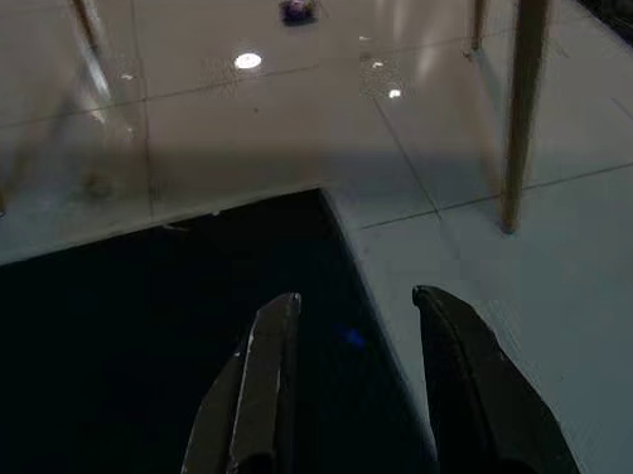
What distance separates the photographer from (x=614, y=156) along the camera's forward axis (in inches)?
40.87

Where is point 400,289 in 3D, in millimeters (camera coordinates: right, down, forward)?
(144, 89, 877)

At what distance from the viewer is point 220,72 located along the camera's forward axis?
1.25 metres

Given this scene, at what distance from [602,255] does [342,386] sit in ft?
1.71

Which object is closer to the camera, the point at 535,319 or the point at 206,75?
the point at 535,319

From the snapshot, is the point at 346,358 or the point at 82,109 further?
the point at 82,109

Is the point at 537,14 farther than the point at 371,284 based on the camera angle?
No

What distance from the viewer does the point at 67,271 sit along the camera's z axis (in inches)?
35.92

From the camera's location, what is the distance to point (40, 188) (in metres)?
1.04

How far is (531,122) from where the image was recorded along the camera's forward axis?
78.6 cm

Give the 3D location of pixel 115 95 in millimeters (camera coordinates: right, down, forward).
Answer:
(-478, -338, 1214)

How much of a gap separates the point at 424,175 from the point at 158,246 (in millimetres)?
533

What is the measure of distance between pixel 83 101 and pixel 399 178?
30.14 inches

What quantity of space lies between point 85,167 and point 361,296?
25.48 inches

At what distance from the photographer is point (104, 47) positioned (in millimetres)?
1335

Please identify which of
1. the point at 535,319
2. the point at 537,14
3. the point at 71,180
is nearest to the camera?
the point at 537,14

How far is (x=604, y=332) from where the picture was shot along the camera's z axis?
2.702 ft

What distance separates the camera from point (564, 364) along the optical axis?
795 mm

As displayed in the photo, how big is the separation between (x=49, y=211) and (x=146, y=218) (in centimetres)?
20.0

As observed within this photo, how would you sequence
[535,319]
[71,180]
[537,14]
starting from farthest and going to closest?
[71,180], [535,319], [537,14]

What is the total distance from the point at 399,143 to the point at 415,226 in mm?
224

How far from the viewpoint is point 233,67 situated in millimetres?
1262

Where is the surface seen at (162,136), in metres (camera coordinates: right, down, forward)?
(-0.338, -0.220, 1.121)
